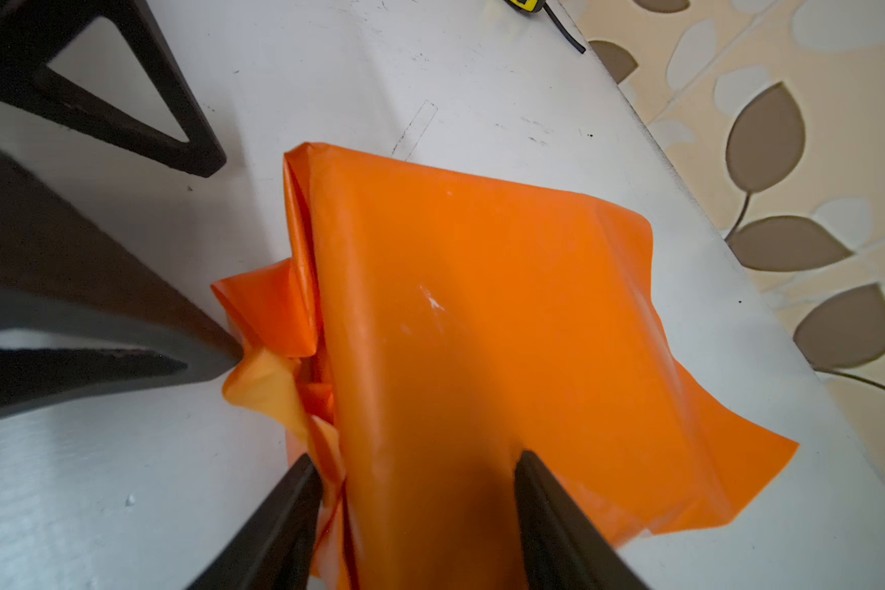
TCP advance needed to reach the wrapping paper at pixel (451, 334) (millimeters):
38
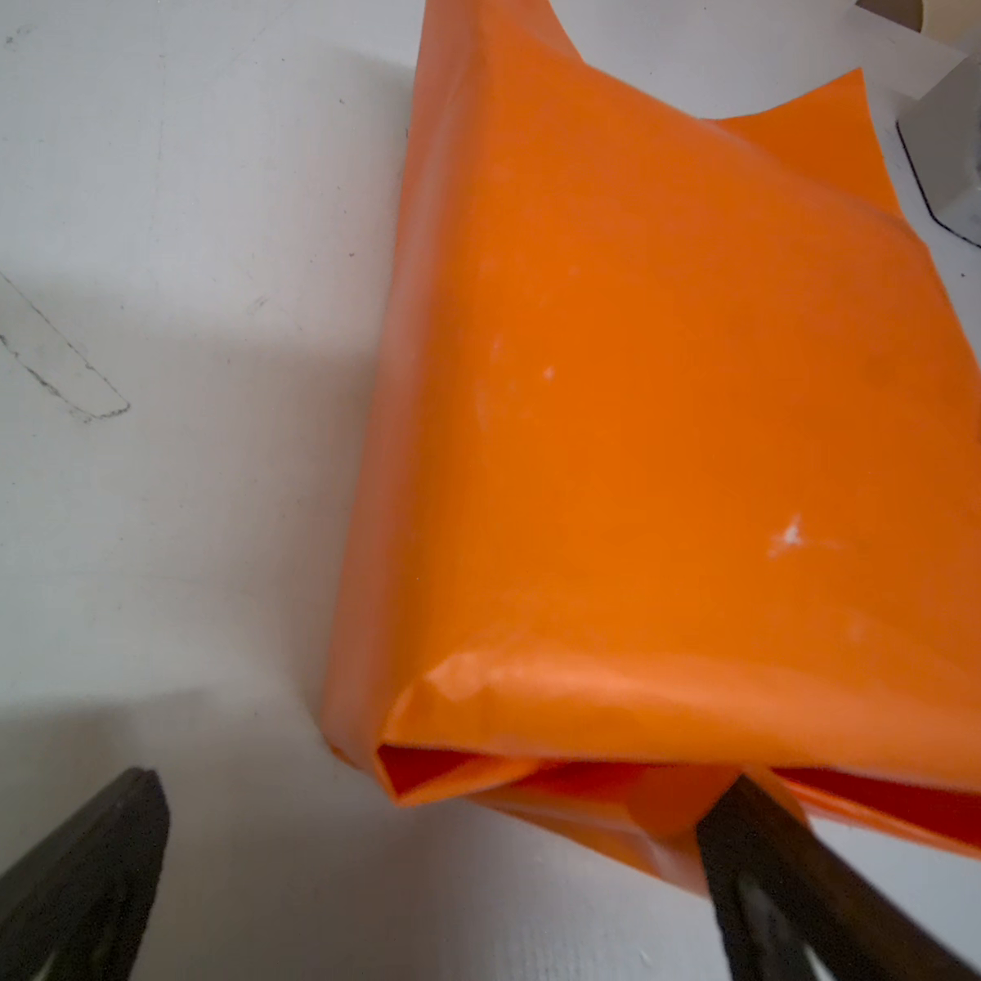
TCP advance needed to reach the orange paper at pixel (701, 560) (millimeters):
14
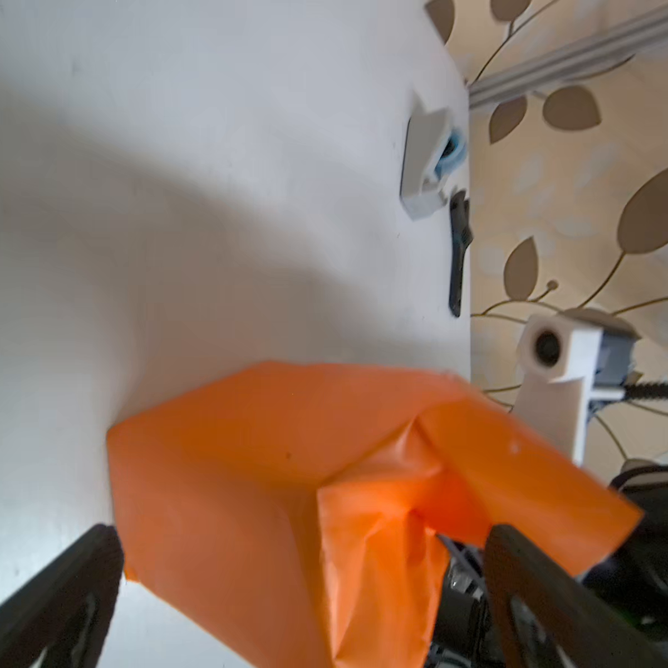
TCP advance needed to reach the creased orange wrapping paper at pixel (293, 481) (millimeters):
24
